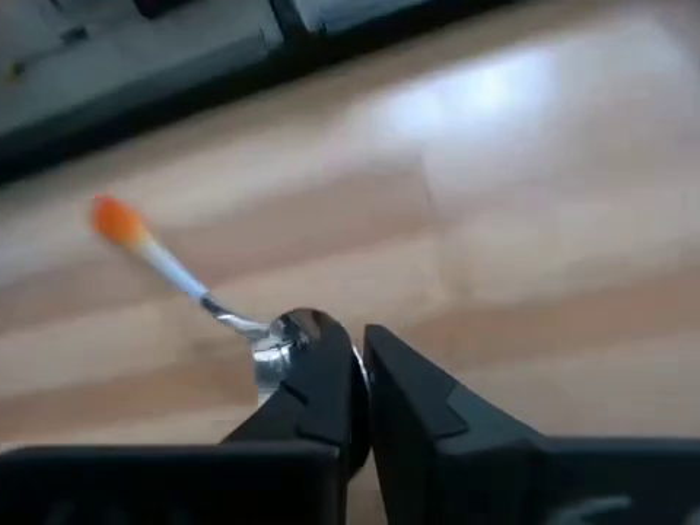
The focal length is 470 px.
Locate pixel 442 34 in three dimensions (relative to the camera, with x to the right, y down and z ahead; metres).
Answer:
(0.040, -0.100, 0.208)

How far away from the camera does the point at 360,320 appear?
0.472 ft

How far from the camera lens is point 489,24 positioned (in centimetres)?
20.2

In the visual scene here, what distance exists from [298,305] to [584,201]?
0.091 meters

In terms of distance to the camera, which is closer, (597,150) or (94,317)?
(597,150)

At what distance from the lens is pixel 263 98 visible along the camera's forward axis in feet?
0.751

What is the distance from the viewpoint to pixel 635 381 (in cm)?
11.3

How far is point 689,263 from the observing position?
0.123 m

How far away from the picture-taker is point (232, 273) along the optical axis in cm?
17.1

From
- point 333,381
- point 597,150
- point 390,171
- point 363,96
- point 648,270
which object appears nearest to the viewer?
point 333,381

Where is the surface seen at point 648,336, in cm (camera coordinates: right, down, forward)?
(7.0, 1.7, 11.7)

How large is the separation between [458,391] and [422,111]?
137 millimetres

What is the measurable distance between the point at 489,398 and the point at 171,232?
14.2cm

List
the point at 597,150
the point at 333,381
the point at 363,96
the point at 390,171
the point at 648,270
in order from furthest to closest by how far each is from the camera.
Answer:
1. the point at 363,96
2. the point at 390,171
3. the point at 597,150
4. the point at 648,270
5. the point at 333,381

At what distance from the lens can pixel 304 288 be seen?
0.158 metres

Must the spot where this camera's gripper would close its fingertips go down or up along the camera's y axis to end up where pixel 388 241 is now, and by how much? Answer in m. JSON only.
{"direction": "up", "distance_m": 0.025}

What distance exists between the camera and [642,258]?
0.418 feet

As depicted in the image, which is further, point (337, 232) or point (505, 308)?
point (337, 232)

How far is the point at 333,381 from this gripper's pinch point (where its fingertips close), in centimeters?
3.5

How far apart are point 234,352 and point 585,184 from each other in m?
0.119

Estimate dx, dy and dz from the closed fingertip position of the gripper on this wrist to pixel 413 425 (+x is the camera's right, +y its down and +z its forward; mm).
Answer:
(7, 4, -44)

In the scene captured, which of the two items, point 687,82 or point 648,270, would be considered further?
point 687,82

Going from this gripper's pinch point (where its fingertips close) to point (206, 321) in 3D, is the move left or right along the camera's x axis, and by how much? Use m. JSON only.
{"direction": "left", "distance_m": 0.053}

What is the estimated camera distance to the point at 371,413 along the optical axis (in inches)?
3.56

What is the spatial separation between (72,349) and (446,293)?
14.3cm

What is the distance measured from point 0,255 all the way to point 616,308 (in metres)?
0.273

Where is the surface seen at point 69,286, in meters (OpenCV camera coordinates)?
(-0.124, 0.011, 0.199)
